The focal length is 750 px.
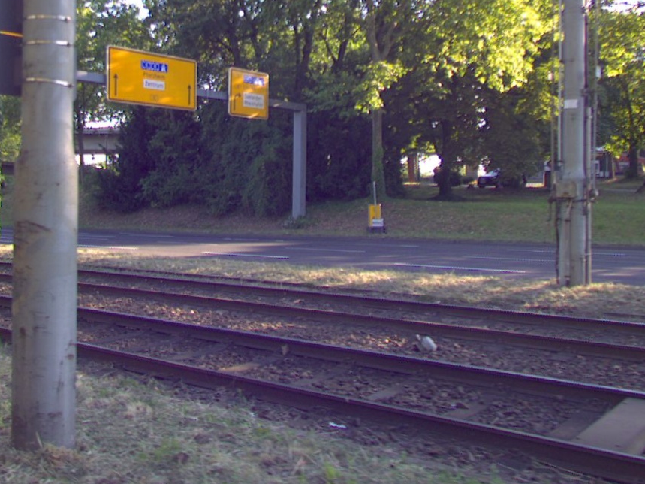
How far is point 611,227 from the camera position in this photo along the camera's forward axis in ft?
96.3

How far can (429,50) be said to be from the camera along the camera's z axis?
134 feet

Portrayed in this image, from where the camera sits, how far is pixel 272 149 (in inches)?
1493

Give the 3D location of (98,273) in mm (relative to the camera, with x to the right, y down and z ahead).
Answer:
(-4560, 651, 14929)

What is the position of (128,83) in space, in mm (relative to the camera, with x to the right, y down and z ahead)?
(-7214, -5734, 26999)

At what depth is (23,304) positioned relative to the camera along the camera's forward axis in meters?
9.88

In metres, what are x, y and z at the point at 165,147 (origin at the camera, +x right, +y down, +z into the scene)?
(-9.29, -5.38, 43.34)

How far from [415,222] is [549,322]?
2465 cm

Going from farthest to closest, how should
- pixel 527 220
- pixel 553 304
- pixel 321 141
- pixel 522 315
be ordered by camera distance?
pixel 321 141 > pixel 527 220 > pixel 553 304 > pixel 522 315

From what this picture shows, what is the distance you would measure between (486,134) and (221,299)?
3259 cm

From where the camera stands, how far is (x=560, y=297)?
10.6 m

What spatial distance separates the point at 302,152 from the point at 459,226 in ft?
26.9

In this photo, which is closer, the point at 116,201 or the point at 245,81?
the point at 245,81

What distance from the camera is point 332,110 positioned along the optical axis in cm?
3849

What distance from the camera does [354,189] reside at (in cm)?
3809

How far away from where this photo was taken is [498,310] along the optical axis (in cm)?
1043

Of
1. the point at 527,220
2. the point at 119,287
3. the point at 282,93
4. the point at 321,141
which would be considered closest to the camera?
the point at 119,287

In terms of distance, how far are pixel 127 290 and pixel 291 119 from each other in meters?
29.2

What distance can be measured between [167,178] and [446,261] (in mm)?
29108

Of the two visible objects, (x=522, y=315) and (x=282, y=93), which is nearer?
(x=522, y=315)

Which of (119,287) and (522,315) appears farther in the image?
(119,287)

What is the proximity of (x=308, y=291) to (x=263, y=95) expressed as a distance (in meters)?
22.3

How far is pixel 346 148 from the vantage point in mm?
38188
